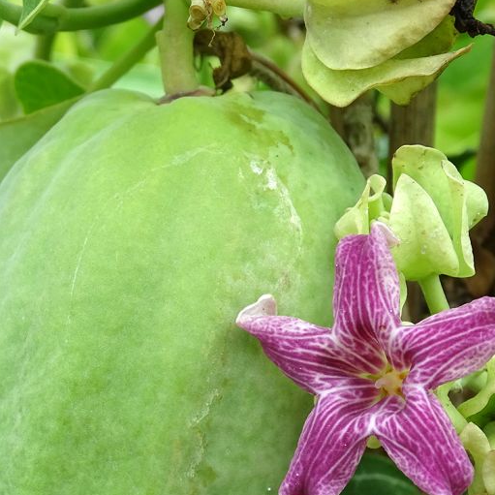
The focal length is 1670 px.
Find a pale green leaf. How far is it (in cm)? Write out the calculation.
Pixel: (376, 77)
Opposite edges: (306, 80), (469, 47)
Span in pixels = sqrt((469 - 306)^2 + (80 - 47)^2) = 166 px
Actual span: about 2.8 cm
Depth = focal length * actual span / span in pixels = 1670 * 2.8 / 166 = 28.2 cm
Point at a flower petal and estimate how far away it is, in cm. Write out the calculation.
Pixel: (366, 289)
Opposite edges: (362, 347), (372, 225)
Span in pixels = sqrt((372 - 362)^2 + (347 - 225)^2) = 122 px
Actual span: about 1.9 cm
Depth = focal length * actual span / span in pixels = 1670 * 1.9 / 122 = 26.0 cm
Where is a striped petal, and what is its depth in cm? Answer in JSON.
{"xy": [426, 448], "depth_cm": 25.2}
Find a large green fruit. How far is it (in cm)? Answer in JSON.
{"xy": [131, 406], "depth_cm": 26.9}
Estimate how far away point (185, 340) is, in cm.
26.9
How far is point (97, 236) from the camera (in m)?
0.28
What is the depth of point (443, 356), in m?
0.25
